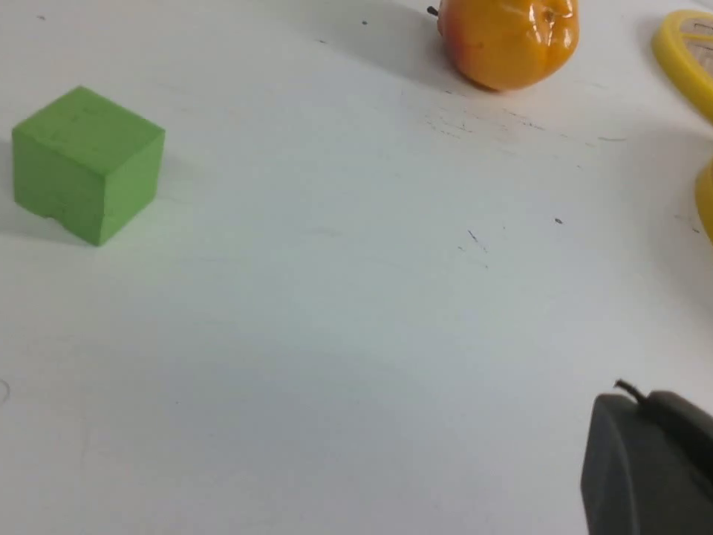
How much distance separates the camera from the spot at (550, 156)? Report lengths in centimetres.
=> 39.2 centimetres.
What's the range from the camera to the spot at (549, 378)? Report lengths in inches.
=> 10.7 inches.
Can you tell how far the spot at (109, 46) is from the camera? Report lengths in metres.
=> 0.319 metres.
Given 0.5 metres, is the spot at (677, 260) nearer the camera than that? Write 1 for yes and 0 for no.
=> 1
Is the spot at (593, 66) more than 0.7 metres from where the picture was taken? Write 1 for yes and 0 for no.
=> 0
